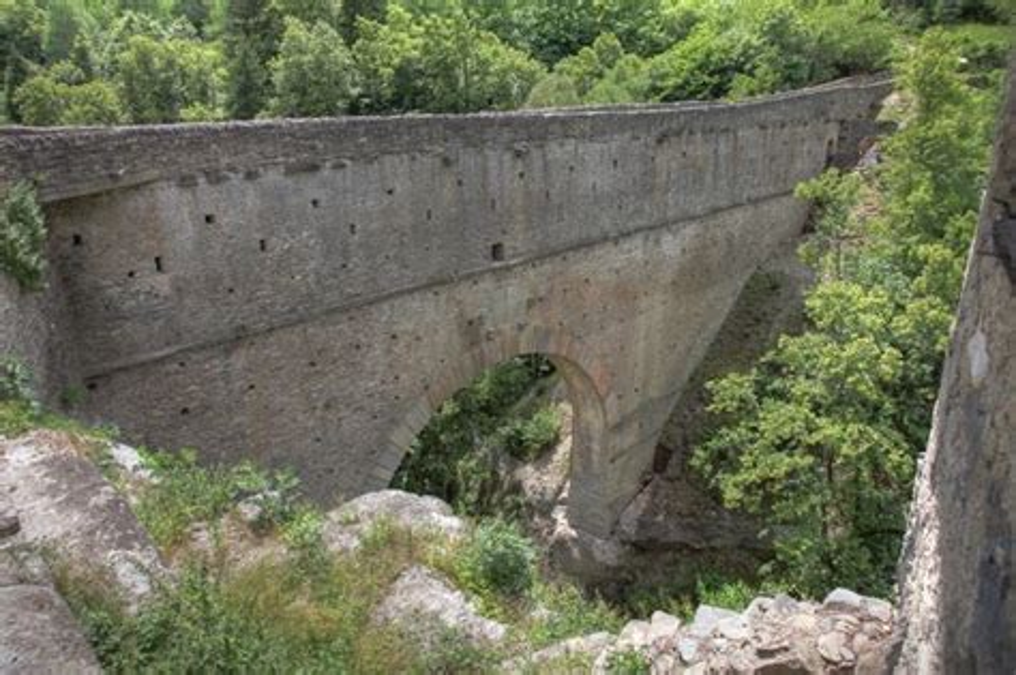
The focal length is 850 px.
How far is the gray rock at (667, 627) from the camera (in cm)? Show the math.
Edges: (650, 625), (681, 625)
True size ≈ 23.3 cm
Size in the image = 681 − 650 = 31 px
Depth = focal length × true size ÷ size in the image = 850 × 23.3 ÷ 31 = 638.9 cm
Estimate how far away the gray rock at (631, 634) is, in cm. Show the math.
Edges: (617, 639), (649, 639)
True size ≈ 23.2 cm
Size in the image = 649 − 617 = 32 px
Depth = focal length × true size ÷ size in the image = 850 × 23.2 ÷ 32 = 616.2 cm
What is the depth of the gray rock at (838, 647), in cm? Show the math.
Edges: (817, 651), (853, 651)
True size ≈ 21.9 cm
Size in the image = 853 − 817 = 36 px
Depth = focal length × true size ÷ size in the image = 850 × 21.9 ÷ 36 = 517.1 cm
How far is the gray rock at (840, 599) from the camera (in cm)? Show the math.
Edges: (823, 598), (862, 602)
True size ≈ 26.6 cm
Size in the image = √((862 − 823)² + (602 − 598)²) = 39 px
Depth = focal length × true size ÷ size in the image = 850 × 26.6 ÷ 39 = 579.7 cm
